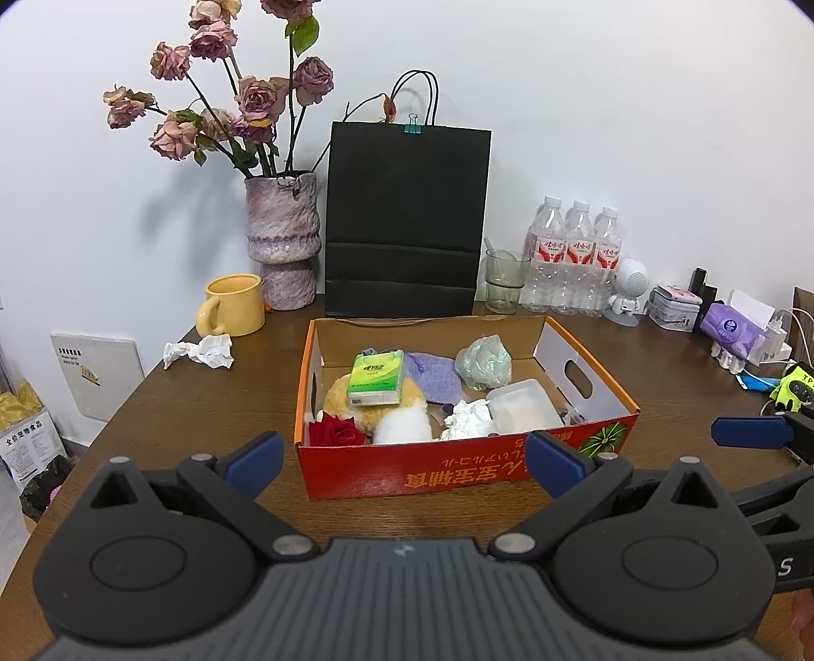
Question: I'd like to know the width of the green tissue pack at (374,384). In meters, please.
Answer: roughly 0.051 m

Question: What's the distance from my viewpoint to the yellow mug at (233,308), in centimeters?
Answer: About 55.0 cm from the camera.

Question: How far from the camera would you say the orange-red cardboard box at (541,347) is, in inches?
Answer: Depth: 21.1 in.

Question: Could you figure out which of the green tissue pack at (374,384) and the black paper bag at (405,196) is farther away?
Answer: The black paper bag is deeper.

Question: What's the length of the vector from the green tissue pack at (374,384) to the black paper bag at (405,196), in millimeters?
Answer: I get 351 mm.

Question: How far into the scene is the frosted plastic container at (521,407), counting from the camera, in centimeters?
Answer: The frosted plastic container at (521,407) sits about 37.7 cm away.

